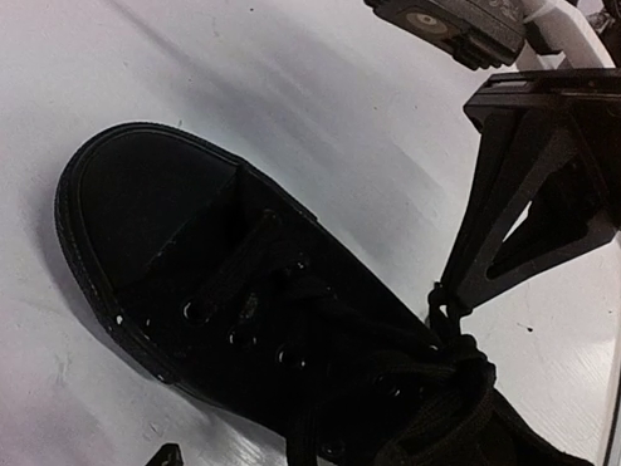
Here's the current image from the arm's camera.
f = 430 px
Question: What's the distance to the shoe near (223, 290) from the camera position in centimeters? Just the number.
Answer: 12.8

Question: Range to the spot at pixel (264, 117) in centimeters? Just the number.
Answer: 23.1

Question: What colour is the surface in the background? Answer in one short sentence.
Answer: The surface is a pale greyish white.

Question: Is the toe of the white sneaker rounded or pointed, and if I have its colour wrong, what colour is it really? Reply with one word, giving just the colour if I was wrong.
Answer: Black

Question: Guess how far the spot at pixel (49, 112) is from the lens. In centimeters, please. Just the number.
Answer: 17.4

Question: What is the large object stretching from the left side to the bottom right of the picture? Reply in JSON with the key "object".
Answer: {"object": "shoe"}

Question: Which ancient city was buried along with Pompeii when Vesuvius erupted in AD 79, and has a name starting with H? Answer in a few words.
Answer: Herculaneum, in Italy

